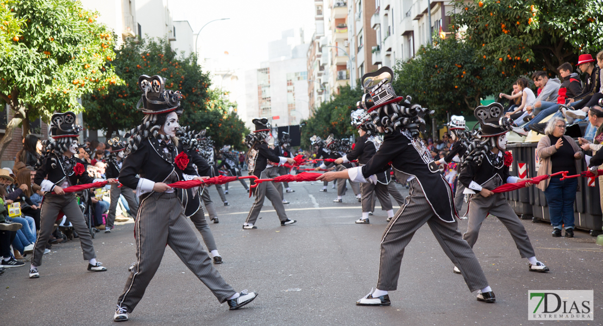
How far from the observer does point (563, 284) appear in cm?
635

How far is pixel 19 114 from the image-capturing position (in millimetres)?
16578

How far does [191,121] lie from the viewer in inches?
1524

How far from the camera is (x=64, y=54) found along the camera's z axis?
15.7m

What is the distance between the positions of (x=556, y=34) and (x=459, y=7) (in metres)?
3.66

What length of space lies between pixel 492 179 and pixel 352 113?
7.06 metres

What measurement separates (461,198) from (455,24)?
8.57 metres

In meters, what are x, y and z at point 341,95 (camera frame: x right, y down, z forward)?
(3.19, -5.41, 50.31)

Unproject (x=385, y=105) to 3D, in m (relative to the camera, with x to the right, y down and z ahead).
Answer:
(0.77, -0.53, 5.72)

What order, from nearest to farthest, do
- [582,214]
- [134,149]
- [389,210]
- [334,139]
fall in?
[134,149] < [582,214] < [389,210] < [334,139]

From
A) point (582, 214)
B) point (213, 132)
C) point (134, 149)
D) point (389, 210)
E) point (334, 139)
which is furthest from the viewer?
point (213, 132)

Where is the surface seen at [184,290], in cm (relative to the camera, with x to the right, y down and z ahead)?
(-125, 137, 675)

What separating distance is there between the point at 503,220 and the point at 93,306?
4.48 m

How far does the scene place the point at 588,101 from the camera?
11.4 meters

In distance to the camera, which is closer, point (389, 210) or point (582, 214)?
point (582, 214)

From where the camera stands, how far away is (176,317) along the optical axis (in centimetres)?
559

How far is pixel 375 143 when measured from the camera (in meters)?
12.5

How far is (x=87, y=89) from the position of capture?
16.9 metres

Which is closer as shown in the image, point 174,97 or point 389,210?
point 174,97

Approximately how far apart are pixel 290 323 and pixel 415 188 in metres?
1.62

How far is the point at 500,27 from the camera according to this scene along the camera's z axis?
1617 cm

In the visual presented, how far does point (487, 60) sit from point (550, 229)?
725 cm

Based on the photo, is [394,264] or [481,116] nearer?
[394,264]
